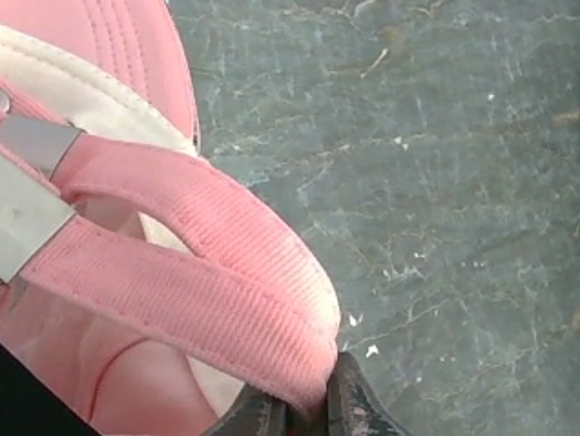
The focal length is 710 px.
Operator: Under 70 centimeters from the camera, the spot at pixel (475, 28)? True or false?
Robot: true
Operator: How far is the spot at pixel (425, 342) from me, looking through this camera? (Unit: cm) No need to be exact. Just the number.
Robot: 48
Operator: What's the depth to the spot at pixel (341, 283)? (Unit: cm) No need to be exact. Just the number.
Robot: 44
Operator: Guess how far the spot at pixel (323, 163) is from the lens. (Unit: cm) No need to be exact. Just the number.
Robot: 45
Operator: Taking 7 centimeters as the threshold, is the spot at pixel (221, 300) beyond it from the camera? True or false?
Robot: true
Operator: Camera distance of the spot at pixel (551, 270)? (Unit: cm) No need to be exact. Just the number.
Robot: 57
